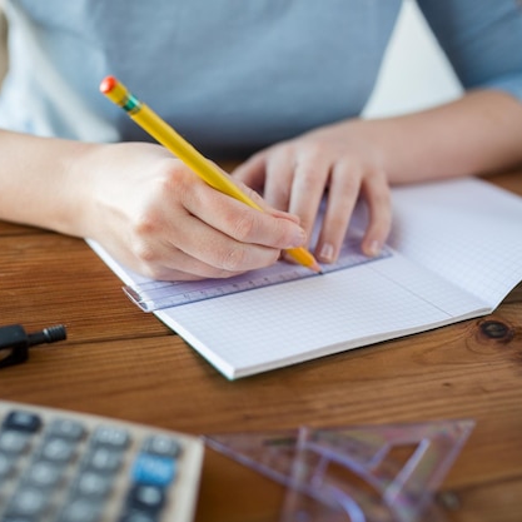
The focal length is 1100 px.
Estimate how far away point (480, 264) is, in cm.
62.9
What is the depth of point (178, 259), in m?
0.592
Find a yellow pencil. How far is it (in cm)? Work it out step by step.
Location: (188, 154)
Edge pixels: (103, 81), (321, 269)
Size in pixels = √((321 - 103)² + (269 - 81)²) = 288 px
Actual size ≈ 14.5 cm
Depth = focal length · actual size / size in pixels = 1100 · 14.5 / 288 = 55.4 cm
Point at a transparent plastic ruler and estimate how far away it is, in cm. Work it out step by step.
Location: (239, 282)
Edge pixels: (132, 299), (389, 252)
Size in pixels = √((389 - 132)² + (299 - 252)²) = 261 px
Actual size ≈ 14.3 cm
Depth = focal length · actual size / size in pixels = 1100 · 14.3 / 261 = 60.3 cm
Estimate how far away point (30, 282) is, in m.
0.601
